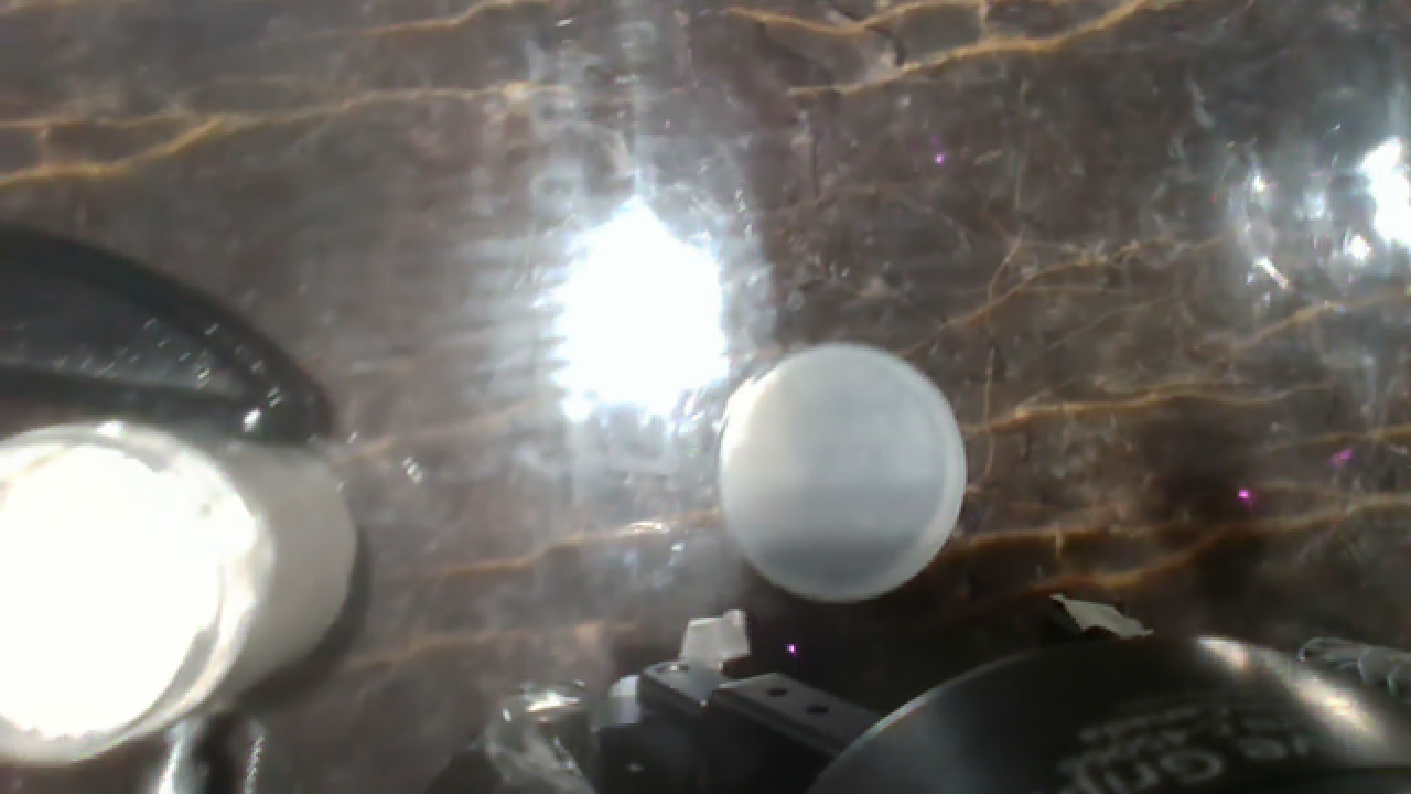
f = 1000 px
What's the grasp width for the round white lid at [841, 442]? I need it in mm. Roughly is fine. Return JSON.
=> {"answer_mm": 63}
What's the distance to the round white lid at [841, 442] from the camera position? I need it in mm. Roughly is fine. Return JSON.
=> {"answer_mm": 257}
